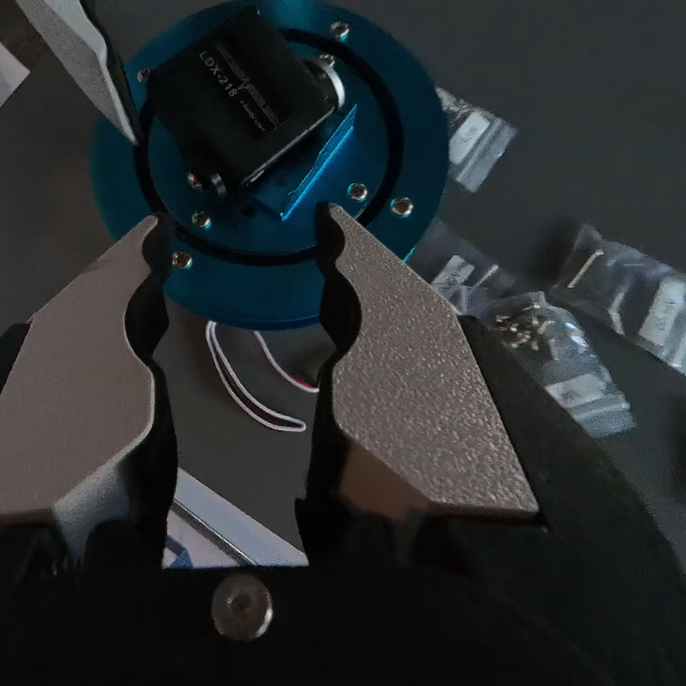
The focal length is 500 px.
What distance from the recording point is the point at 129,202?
0.152 m

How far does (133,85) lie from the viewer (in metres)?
0.155

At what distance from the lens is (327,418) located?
79mm

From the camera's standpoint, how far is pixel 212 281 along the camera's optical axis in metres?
0.151

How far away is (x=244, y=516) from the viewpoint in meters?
0.214

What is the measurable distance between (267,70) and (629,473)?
8.09 inches

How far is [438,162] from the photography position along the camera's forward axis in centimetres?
16.3

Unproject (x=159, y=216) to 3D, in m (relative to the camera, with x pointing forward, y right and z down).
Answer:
(0.118, -0.047, -0.032)

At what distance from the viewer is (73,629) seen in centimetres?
5.0

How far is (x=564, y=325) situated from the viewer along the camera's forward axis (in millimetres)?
231

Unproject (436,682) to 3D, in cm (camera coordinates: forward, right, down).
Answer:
(5.3, 0.7, 2.9)

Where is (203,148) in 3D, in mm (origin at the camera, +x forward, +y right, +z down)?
(130, -39, -55)

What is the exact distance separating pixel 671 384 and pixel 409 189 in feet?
0.487

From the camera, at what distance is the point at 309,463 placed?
0.721 feet
